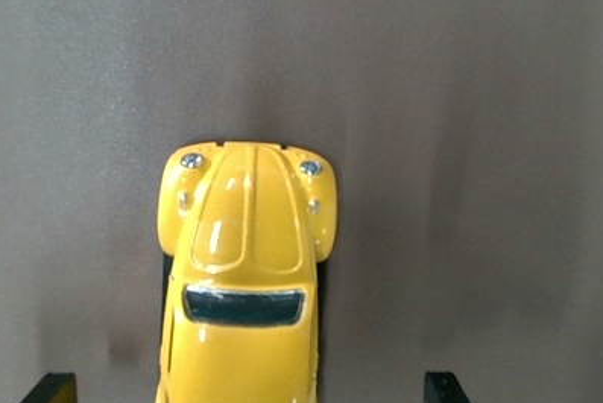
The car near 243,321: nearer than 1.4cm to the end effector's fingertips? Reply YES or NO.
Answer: NO
